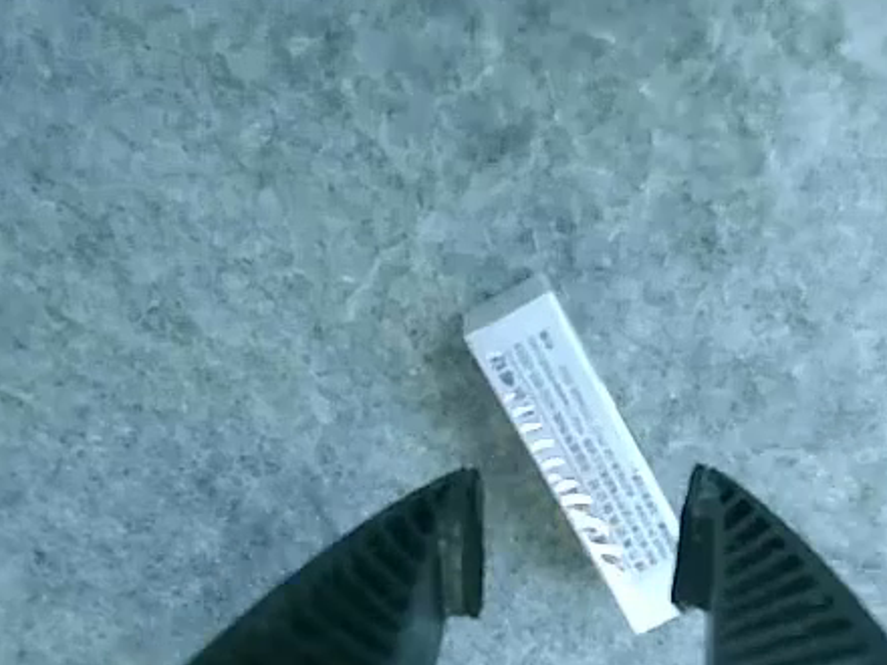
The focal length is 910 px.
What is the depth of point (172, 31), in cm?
14.0
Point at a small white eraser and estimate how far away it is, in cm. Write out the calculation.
Location: (567, 444)
Endpoints: (498, 297), (675, 618)
Apparent span = sqrt((675 - 498)^2 + (618 - 297)^2) = 367 px
Real span ≈ 6.1 cm
Depth = focal length * real span / apparent span = 910 * 6.1 / 367 = 15.1 cm
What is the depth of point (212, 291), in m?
0.15
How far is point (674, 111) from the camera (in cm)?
14.5
